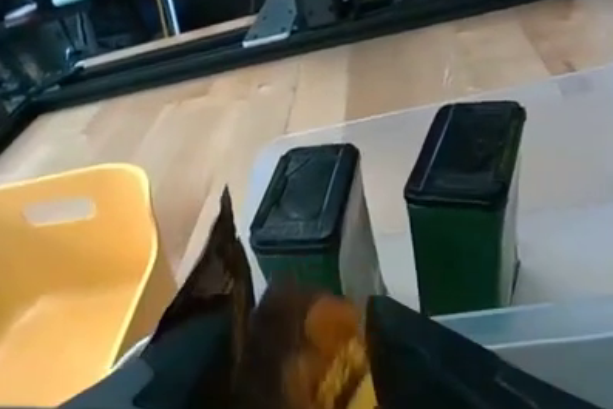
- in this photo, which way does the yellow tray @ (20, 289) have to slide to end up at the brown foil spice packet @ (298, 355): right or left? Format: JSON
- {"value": "right"}
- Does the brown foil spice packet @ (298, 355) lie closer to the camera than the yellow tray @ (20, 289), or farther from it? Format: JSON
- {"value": "closer"}
